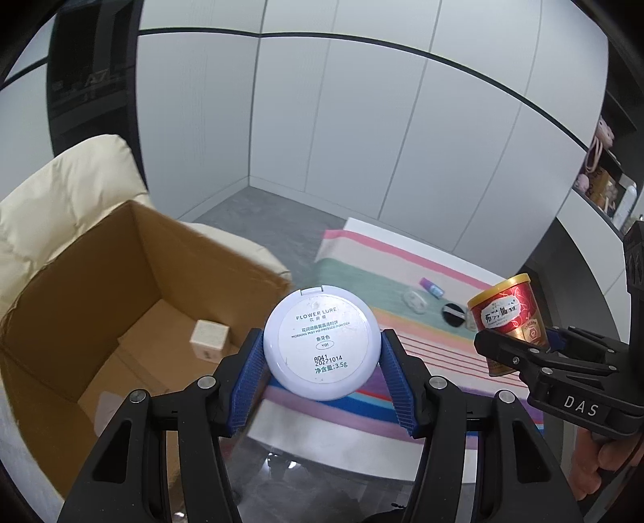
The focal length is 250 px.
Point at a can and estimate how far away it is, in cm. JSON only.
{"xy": [508, 309], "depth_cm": 12.9}
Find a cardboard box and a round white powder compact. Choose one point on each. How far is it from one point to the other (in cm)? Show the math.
Cardboard box: pixel (137, 304), depth: about 34.4 cm
Round white powder compact: pixel (320, 334), depth: about 11.1 cm
Gap across the image: about 32.2 cm
Depth gap = 34.4 - 11.1 = 23.3 cm
Straight-line distance = sqrt(gap across the image^2 + depth gap^2) = sqrt(32.2^2 + 23.3^2) = 39.7 cm
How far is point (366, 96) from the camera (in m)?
0.940
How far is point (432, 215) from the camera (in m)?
1.184
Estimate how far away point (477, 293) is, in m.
0.510
